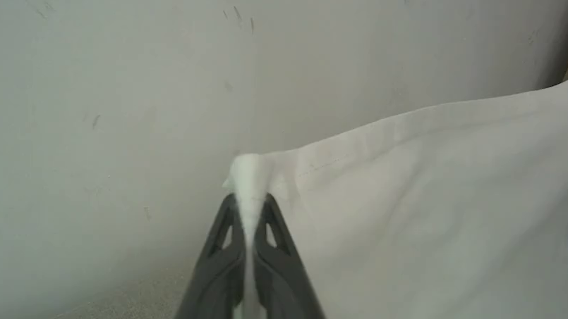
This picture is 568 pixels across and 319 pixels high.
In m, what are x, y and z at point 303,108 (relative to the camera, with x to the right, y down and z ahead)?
(0.026, -0.071, 0.484)

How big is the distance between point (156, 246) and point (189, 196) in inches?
3.11

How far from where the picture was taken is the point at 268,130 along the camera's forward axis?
1.525ft

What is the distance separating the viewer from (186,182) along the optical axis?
42.5 cm

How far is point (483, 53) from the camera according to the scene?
698 mm

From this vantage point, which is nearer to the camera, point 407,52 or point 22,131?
point 22,131

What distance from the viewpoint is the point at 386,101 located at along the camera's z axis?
0.59 m

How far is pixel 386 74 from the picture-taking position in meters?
0.56

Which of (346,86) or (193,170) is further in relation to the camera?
(346,86)

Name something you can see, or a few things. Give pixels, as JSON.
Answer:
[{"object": "garment", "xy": [445, 225]}]

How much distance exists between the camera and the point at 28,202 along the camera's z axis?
325 mm

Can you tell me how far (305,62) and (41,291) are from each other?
41.4 cm

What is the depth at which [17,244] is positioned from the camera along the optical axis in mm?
336

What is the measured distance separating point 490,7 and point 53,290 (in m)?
0.81

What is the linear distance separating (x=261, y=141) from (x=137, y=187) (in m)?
0.17

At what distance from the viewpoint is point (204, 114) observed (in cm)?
39.6

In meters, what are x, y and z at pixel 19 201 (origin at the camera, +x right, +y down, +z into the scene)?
(-0.257, 0.041, 0.320)

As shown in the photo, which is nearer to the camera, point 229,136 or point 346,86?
point 229,136
